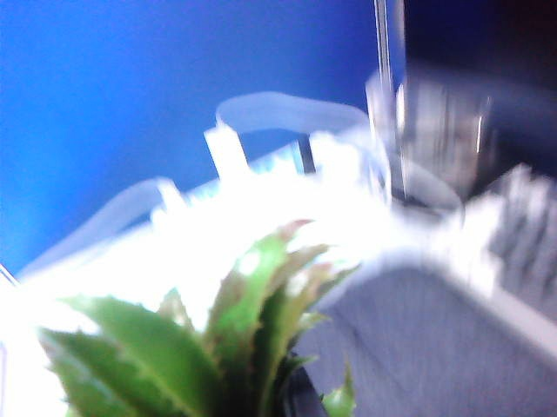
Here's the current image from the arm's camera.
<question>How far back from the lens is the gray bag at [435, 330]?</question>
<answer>32.5 centimeters from the camera.</answer>
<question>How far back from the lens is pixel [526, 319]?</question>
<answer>30.7 centimeters from the camera.</answer>
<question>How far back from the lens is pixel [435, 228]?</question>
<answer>42.7 centimeters from the camera.</answer>
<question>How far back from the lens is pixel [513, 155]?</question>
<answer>40.8 centimeters from the camera.</answer>
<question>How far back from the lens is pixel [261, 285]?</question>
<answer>8.9 centimeters from the camera.</answer>
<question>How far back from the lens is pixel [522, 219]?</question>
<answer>37.3 centimeters from the camera.</answer>
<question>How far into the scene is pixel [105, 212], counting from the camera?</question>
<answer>51.6 centimeters from the camera.</answer>
